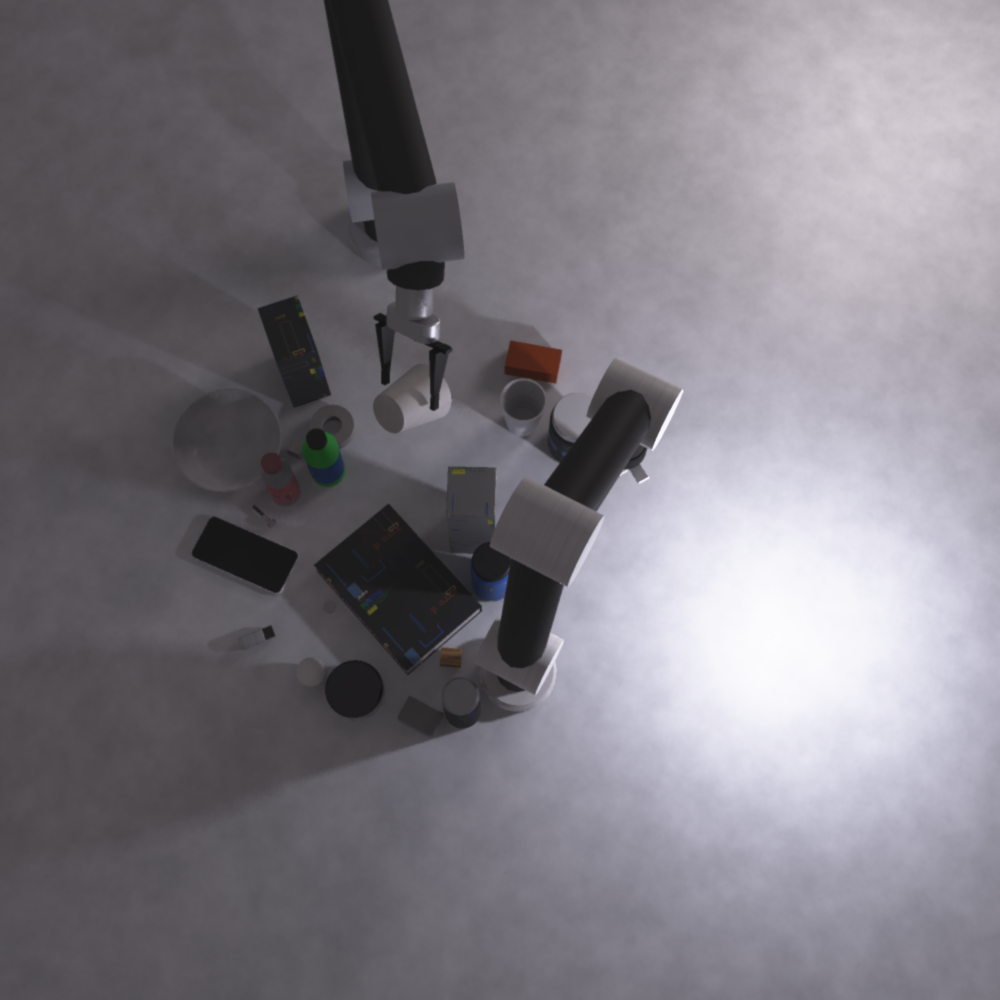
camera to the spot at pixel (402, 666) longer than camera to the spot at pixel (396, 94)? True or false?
True.

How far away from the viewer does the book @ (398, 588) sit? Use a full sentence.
The estimated depth of the book @ (398, 588) from the camera is 6.3 feet.

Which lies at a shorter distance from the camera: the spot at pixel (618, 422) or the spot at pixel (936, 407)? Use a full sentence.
Between the spot at pixel (618, 422) and the spot at pixel (936, 407), the lens is nearest to the spot at pixel (618, 422).

